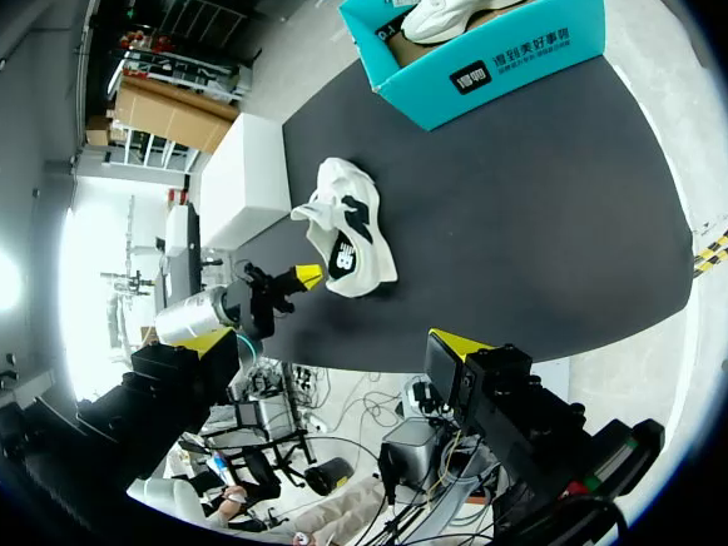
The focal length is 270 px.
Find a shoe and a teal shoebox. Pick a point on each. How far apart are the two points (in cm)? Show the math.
Shoe: pixel (345, 228), depth ≈ 43.2 cm
Teal shoebox: pixel (483, 50), depth ≈ 23.3 cm
Offset across the image ≈ 28.1 cm
Depth offset = 43.2 − 23.3 = 19.9 cm
Straight-line distance = √(offset across the image² + depth offset²) = √(28.1² + 19.9²) = 34.4 cm
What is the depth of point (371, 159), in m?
0.52
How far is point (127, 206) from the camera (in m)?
3.59
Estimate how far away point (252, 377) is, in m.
2.13
